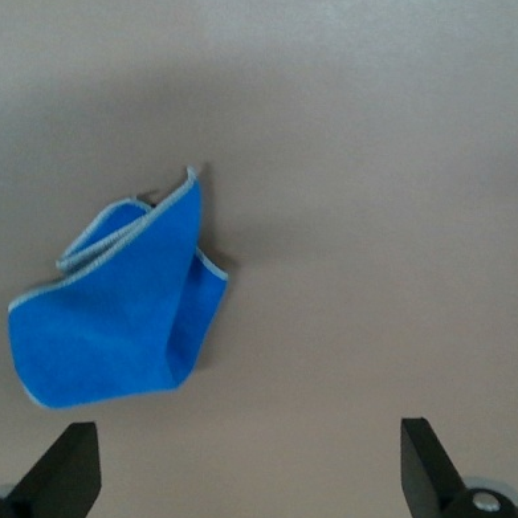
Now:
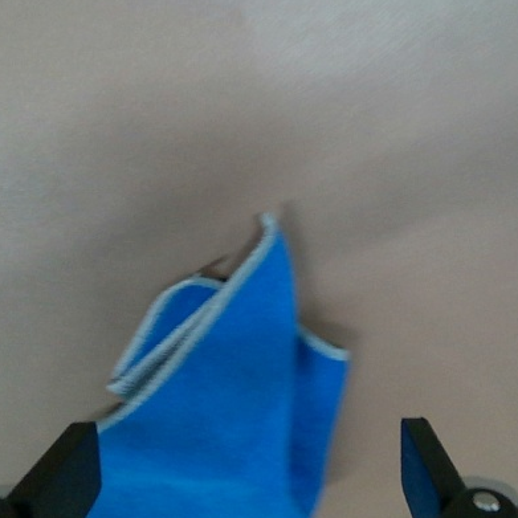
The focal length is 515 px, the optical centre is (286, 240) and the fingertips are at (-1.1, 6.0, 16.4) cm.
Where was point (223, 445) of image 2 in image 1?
[128, 318]
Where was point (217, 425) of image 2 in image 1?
[127, 303]
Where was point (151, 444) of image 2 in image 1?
[78, 307]
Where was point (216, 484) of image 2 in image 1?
[118, 343]
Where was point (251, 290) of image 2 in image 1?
[169, 216]
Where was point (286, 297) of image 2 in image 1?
[193, 226]
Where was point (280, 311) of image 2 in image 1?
[187, 235]
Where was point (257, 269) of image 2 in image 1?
[176, 203]
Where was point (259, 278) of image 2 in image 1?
[176, 209]
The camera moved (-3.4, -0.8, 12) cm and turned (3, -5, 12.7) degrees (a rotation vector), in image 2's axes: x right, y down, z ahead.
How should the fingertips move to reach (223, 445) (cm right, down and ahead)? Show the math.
Same point in image 1: (128, 318)
Lens distortion: small
Without the rotation = (128, 318) rotated by (-3, 5, -12.7) degrees = (198, 371)
Shift in y = 371 − 445 = -74 px
Pixels from centre = 371 − 240 = 131 px
Depth = (focal length × move down − pixels from centre × move ahead) ÷ shift = (515 × (-0.8) − 131 × 12) ÷ (-74) = (-412 − 1572) ÷ (-74) = -1984 ÷ (-74) = 26.8 cm
Right of the camera = (x − centre x) × depth ÷ focal length = (223 − 286) × 26.8 ÷ 515 = -3.3 cm
Down from the camera = (y − centre y) × depth ÷ focal length = (445 − 240) × 26.8 ÷ 515 = 10.7 cm
Offset = (right, down, depth) − fingertips = (-3.3, 10.7, 26.8) − (-1.1, 6.0, 16.4) = (-2.2, 4.7, 10.4) cm
Would the fingertips close on that exact spot? no
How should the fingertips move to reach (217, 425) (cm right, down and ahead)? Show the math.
Same point in image 1: (127, 303)
Lens distortion: small
Without the rotation = (127, 303) rotated by (-3, 5, -12.7) degrees = (194, 357)
Shift in y = 357 − 425 = -68 px
Pixels from centre = 357 − 240 = 117 px
Depth = (focal length × move down − pixels from centre × move ahead) ÷ shift = (515 × (-0.8) − 117 × 12) ÷ (-68) = (-412 − 1404) ÷ (-68) = -1816 ÷ (-68) = 26.7 cm
Right of the camera = (x − centre x) × depth ÷ focal length = (217 − 286) × 26.7 ÷ 515 = -3.6 cm
Down from the camera = (y − centre y) × depth ÷ focal length = (425 − 240) × 26.7 ÷ 515 = 9.6 cm
Offset = (right, down, depth) − fingertips = (-3.6, 9.6, 26.7) − (-1.1, 6.0, 16.4) = (-2.5, 3.6, 10.3) cm
Would the fingertips close on that exact spot? no
